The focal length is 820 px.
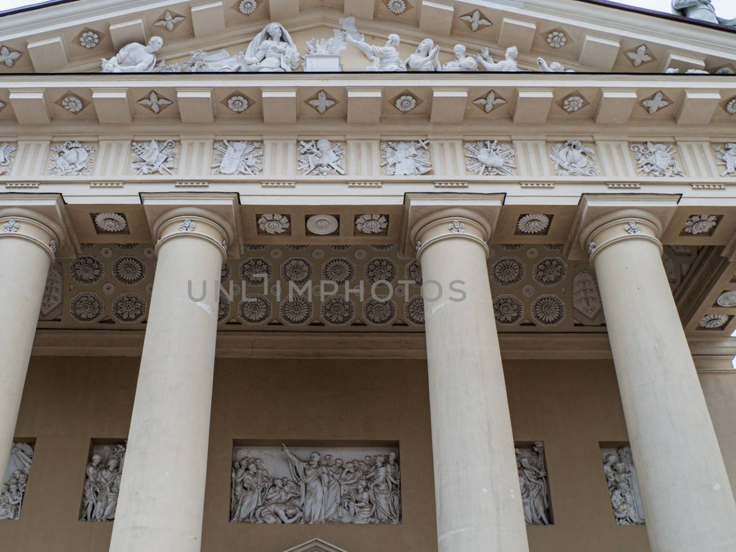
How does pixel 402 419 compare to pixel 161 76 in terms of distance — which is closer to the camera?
pixel 161 76

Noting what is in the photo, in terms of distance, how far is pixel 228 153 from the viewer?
11556 millimetres

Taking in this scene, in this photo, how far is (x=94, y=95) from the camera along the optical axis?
37.1 feet

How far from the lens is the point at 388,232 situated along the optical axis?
11.6 metres

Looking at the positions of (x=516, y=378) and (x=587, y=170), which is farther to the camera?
(x=516, y=378)

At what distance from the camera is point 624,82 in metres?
11.7

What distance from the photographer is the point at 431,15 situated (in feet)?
41.4

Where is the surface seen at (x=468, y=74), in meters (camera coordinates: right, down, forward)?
(1.41, -2.81, 11.63)

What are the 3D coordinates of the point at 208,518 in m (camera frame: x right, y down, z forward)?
(-2.58, 3.93, 13.18)

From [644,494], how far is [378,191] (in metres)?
5.04

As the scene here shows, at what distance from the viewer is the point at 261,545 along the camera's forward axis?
13023 millimetres

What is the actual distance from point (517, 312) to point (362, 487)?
433cm

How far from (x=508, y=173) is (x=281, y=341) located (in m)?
5.56

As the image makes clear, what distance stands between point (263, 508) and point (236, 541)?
0.70 m

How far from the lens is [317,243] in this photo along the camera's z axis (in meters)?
11.9

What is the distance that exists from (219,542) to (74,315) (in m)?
5.04

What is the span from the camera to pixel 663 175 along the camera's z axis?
38.1ft

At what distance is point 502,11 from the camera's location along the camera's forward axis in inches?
489

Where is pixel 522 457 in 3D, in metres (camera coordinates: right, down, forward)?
(2.64, 3.10, 14.17)

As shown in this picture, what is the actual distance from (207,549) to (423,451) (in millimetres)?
3916

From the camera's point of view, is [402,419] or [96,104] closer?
[96,104]
